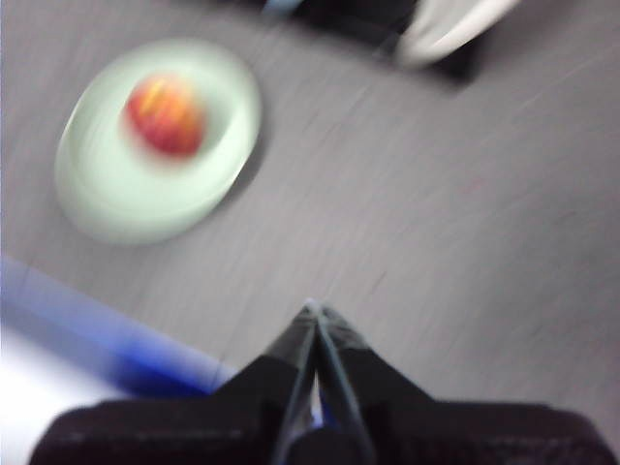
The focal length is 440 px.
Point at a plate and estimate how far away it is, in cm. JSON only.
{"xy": [108, 194], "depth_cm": 46.3}
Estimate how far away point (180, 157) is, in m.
0.435
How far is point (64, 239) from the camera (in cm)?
44.8
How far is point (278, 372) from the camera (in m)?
0.089
